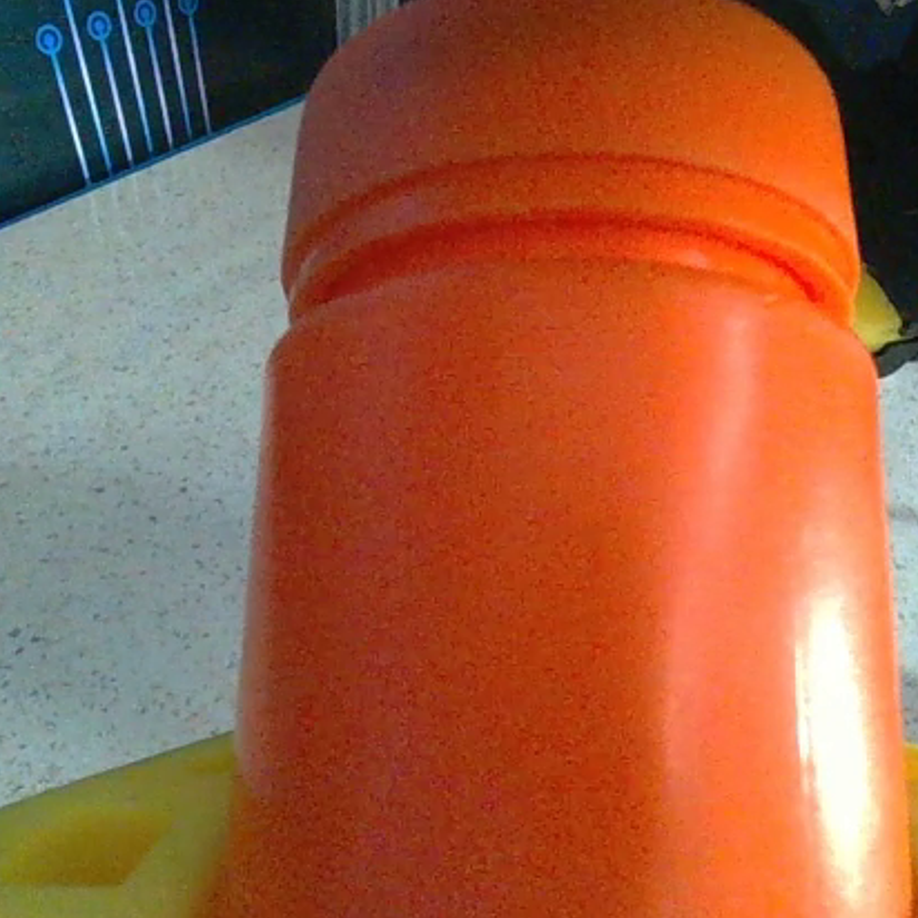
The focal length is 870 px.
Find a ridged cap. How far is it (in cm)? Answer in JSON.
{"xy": [567, 121], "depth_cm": 5.6}
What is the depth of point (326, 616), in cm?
5.5
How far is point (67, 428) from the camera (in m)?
0.420
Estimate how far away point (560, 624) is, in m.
0.051
